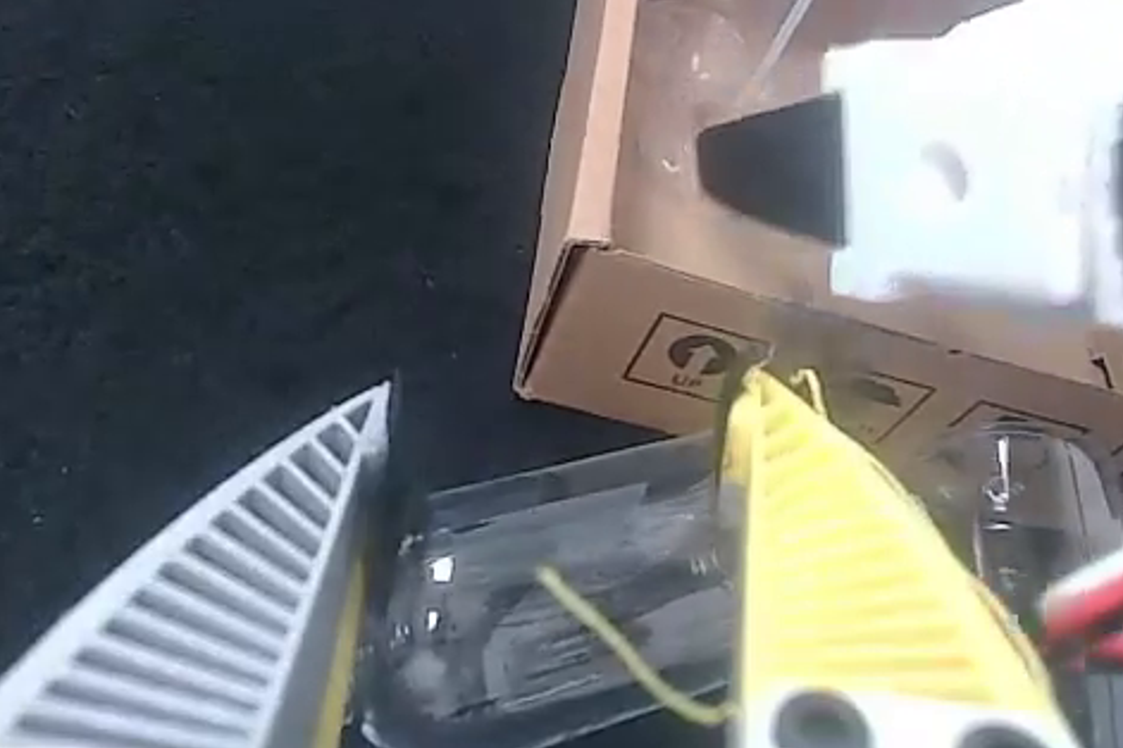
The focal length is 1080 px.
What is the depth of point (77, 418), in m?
0.204
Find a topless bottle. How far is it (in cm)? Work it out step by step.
Position in the image: (554, 613)
Opposite edges: (511, 474), (570, 739)
Apparent size = √((570 − 511)² + (739 − 474)²) = 271 px
Real size ≈ 4.2 cm
Distance from the camera = focal length × real size / apparent size = 1080 × 4.2 / 271 = 16.7 cm
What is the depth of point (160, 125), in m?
0.254
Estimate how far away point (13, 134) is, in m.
0.242
